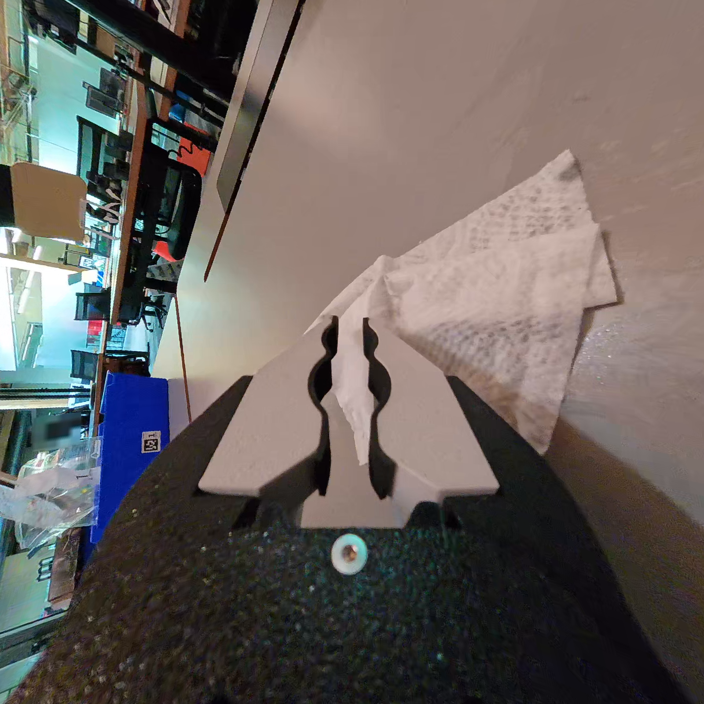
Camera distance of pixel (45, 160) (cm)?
469.1 centimetres

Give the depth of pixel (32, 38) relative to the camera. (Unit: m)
4.132 metres

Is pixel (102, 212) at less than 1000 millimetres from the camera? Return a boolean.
false

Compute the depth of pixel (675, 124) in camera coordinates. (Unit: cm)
9.4 centimetres

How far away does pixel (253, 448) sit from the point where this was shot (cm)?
7.3 centimetres

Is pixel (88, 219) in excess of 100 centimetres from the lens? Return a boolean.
true

